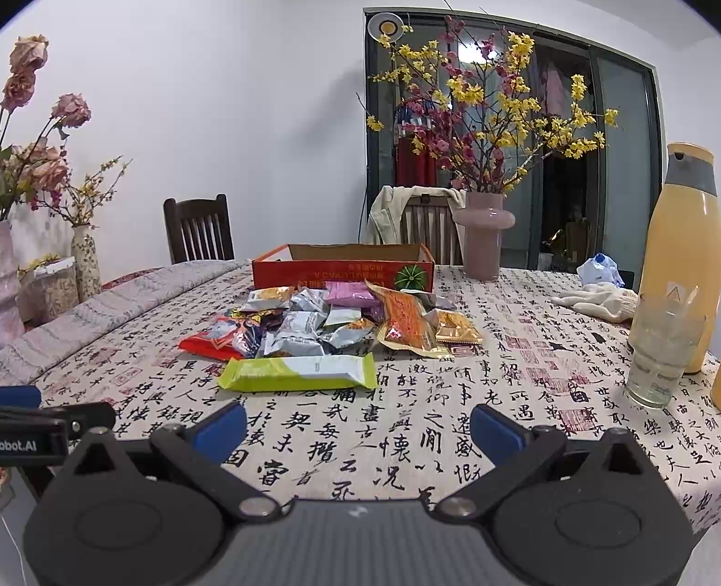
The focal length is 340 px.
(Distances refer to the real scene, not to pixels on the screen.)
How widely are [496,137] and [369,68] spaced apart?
1.742 metres

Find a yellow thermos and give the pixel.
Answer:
[685, 265]

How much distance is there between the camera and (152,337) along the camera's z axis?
0.450 metres

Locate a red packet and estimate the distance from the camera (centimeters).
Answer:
(211,343), 37.7 centimeters

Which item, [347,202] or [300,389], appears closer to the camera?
[300,389]

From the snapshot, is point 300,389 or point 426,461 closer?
point 426,461

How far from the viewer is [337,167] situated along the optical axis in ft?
6.868

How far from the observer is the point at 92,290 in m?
0.628

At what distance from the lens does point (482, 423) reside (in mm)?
109

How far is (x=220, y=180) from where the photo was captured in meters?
1.446

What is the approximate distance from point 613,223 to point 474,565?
9.121ft

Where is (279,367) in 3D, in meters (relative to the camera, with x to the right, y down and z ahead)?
(-0.081, 0.073, 0.329)

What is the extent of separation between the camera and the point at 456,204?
151.5 cm

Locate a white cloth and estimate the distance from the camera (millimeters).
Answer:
(593, 300), 522 millimeters

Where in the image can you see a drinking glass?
[662, 348]

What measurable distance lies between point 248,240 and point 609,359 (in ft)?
5.649

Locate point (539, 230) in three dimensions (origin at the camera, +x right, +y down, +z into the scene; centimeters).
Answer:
(122.5, -45.3, 210.9)

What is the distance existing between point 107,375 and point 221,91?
4.911ft

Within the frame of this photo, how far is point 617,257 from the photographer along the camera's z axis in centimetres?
207.1

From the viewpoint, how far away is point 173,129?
3.457 feet

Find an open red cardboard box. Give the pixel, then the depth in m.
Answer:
(342, 270), 0.594 m

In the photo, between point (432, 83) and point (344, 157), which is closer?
point (432, 83)
